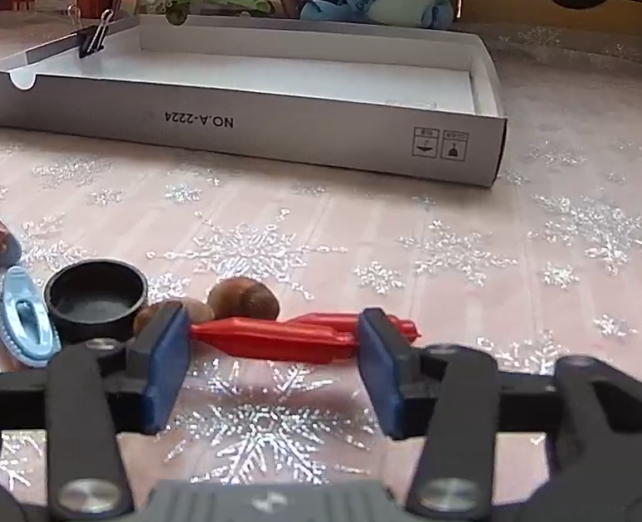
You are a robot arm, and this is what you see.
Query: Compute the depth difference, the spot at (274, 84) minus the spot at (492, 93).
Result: 3.3 in.
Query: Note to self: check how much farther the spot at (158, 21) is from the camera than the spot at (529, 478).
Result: By about 14.3 in.
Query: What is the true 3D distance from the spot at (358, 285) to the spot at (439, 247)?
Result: 1.8 in or so.
